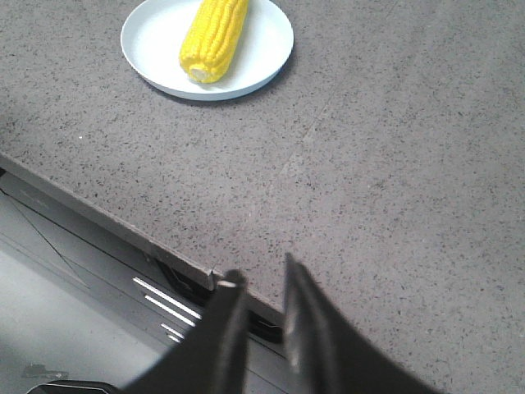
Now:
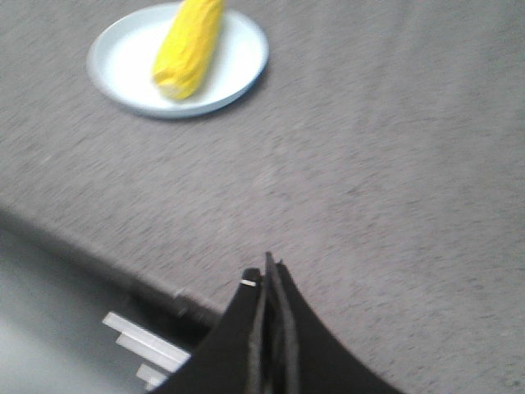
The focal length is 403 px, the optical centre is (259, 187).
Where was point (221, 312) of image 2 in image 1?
[248, 296]
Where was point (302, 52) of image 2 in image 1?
[332, 38]
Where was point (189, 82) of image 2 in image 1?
[220, 66]
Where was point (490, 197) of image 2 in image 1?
[515, 196]
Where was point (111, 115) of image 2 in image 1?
[142, 95]
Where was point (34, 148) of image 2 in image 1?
[68, 126]
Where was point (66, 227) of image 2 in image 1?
[99, 206]
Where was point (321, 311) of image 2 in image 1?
[344, 301]
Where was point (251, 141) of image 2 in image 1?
[279, 128]
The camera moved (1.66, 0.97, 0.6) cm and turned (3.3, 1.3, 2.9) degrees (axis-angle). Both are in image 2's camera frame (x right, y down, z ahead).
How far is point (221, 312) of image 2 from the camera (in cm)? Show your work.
In image 1: (248, 296)
Lens distortion: small
Corrected for the turn = (248, 296) rotated by (-3.3, -1.3, -2.9) degrees = (245, 322)
Disparity in x = 245 - 221 = 24 px
Pixels from centre = 245 - 259 = -14 px
Depth = (focal length × move right - pixels from centre × move ahead) / disparity = (403 × 1.66 - (-14) × 0.6) / 24 = (668.98 - (-8.4)) / 24 = 677.38 / 24 = 28.2 cm
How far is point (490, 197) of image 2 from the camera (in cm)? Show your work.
In image 1: (515, 196)
Lens distortion: small
Corrected for the turn = (515, 196) rotated by (-3.3, -1.3, -2.9) degrees = (504, 206)
Disparity in x = 504 - 490 = 14 px
Pixels from centre = 504 - 259 = 245 px
Depth = (focal length × move right - pixels from centre × move ahead) / disparity = (403 × 1.66 - 245 × 0.6) / 14 = (668.98 - 147) / 14 = 521.98 / 14 = 37.3 cm
